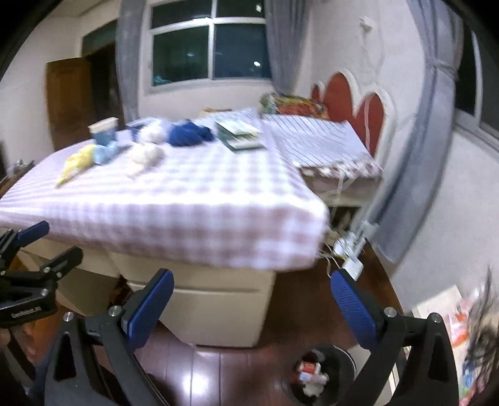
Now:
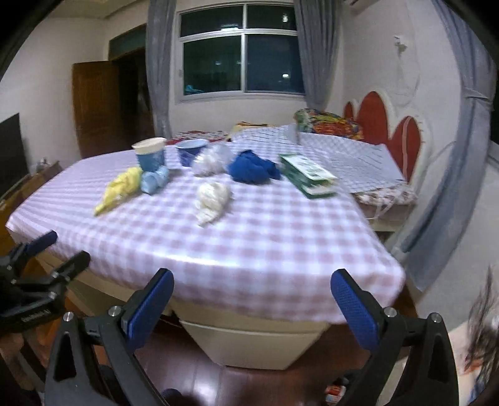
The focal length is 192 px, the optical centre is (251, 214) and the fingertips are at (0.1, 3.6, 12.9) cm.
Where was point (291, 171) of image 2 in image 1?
[222, 133]
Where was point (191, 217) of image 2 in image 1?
[126, 174]
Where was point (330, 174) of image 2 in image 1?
[254, 129]
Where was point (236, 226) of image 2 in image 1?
[157, 175]
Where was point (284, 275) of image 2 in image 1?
[186, 207]
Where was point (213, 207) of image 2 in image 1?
[140, 162]
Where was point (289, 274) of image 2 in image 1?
[190, 205]
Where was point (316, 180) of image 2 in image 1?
[238, 134]
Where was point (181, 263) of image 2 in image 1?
[108, 205]
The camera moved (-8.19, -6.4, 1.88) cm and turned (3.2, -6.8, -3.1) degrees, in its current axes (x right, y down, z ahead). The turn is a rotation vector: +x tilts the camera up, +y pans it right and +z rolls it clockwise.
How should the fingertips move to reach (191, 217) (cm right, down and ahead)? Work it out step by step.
In image 1: (126, 174)
Lens distortion: too large to triangulate
Depth by eye ≈ 26.2 cm
Right of the camera ≈ -8.5 cm
Down from the camera ≈ 0.4 cm
From the fingertips = (right, down, depth) - fingertips = (-8.5, 0.4, 26.2) - (0.1, 3.6, 12.9) = (-8.6, -3.2, 13.3) cm
Would the fingertips close on that exact spot? no
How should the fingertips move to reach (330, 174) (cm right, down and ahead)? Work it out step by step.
In image 1: (254, 129)
Lens distortion: too large to triangulate
Depth by eye ≈ 30.5 cm
Right of the camera ≈ 13.5 cm
Down from the camera ≈ -6.9 cm
From the fingertips = (right, down, depth) - fingertips = (13.5, -6.9, 30.5) - (0.1, 3.6, 12.9) = (13.4, -10.5, 17.6) cm
Would the fingertips close on that exact spot? no
